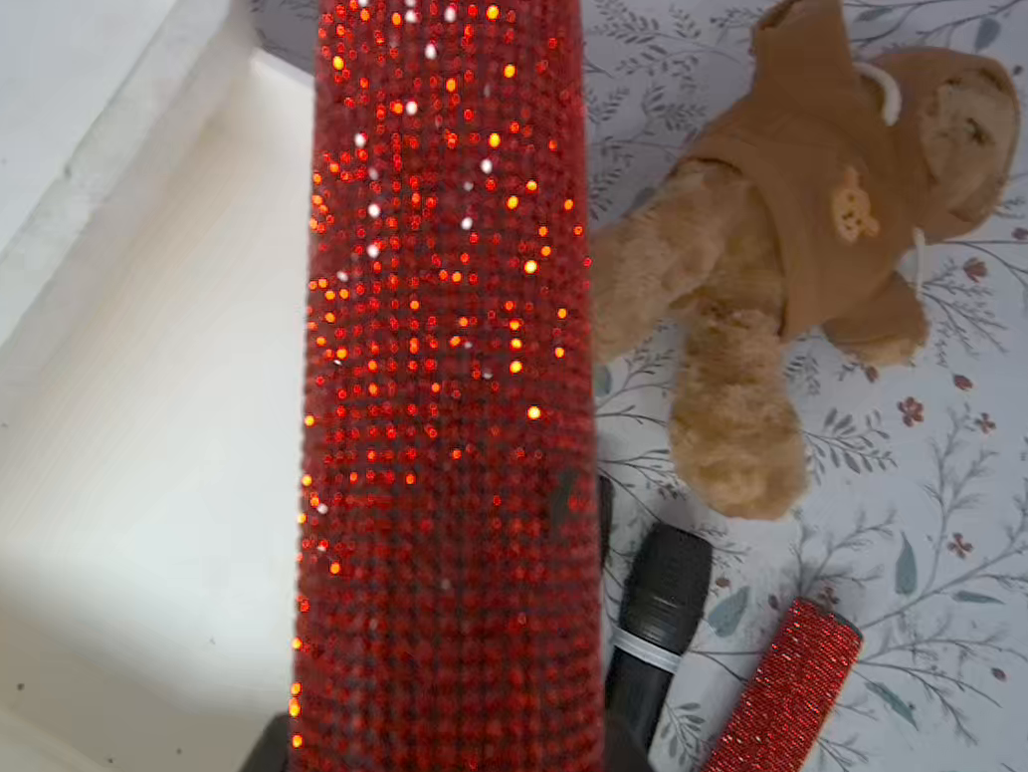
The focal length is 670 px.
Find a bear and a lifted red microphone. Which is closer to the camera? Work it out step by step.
Bear: at (790, 247), depth ≈ 36.2 cm
Lifted red microphone: at (445, 411), depth ≈ 7.4 cm
Depths: 7.4 < 36.2
Closer to the camera: lifted red microphone
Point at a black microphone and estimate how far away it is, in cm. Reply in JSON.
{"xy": [656, 609], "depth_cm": 36.6}
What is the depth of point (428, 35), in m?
0.081
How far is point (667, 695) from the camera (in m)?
0.368
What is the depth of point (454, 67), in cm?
8.0
